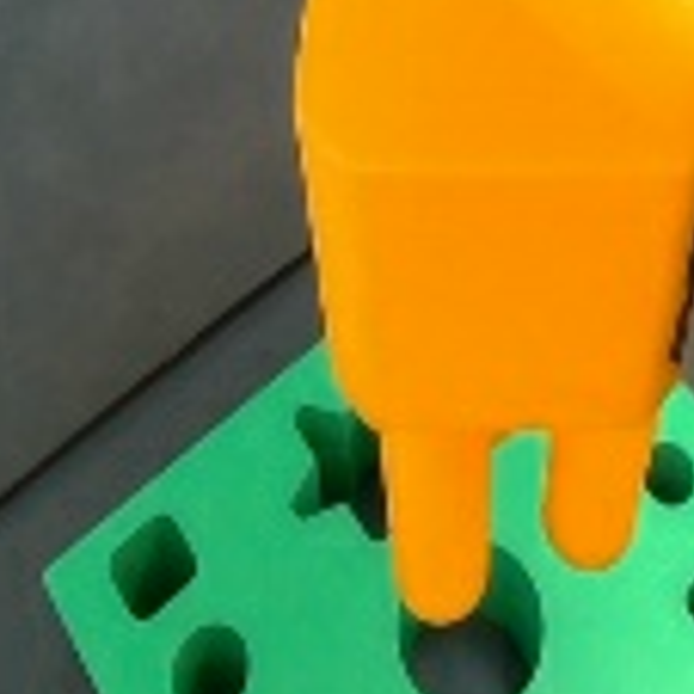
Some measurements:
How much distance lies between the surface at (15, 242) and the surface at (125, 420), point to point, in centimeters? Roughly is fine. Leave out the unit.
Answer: 8
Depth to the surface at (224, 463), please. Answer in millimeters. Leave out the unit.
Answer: 383
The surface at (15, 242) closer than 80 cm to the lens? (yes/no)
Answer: yes
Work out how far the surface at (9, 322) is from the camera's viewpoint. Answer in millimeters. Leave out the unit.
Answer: 429
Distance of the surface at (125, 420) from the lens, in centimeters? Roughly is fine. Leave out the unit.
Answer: 46
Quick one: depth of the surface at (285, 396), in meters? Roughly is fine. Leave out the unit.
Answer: 0.40
